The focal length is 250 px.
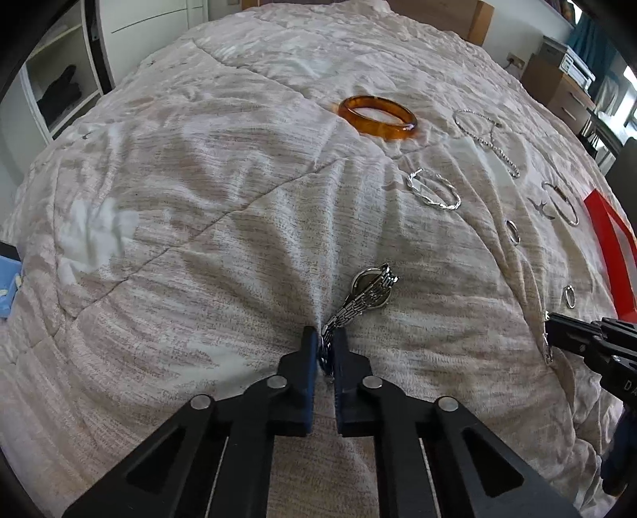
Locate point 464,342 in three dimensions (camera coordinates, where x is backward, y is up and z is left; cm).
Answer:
(-11.3, -3.8, -7.6)

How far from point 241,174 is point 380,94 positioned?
19.9cm

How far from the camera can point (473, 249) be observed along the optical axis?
5.14 inches

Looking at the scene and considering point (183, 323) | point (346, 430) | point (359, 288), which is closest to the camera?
point (346, 430)

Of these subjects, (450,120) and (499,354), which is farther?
(450,120)

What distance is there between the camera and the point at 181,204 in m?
0.124

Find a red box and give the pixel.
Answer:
(613, 247)

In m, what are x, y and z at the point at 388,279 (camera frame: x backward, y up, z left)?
(-0.121, -0.004, -0.033)

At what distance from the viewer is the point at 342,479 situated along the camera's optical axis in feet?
0.267

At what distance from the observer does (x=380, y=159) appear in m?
0.150

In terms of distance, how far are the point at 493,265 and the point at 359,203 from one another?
0.093 m

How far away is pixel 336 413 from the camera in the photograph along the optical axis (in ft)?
0.239

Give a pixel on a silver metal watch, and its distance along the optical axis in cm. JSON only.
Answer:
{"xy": [368, 293], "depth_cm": 11.9}

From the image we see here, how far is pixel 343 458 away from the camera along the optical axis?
86mm

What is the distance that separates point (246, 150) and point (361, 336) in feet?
0.423

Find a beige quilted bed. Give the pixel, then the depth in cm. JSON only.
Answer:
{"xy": [199, 207], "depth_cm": 12.3}

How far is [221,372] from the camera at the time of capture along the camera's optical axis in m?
0.092

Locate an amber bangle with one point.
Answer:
(378, 118)

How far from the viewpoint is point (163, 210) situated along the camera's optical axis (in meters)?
0.122

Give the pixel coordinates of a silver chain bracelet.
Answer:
(486, 138)

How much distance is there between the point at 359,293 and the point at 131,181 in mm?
176

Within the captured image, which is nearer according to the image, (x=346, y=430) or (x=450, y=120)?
(x=346, y=430)
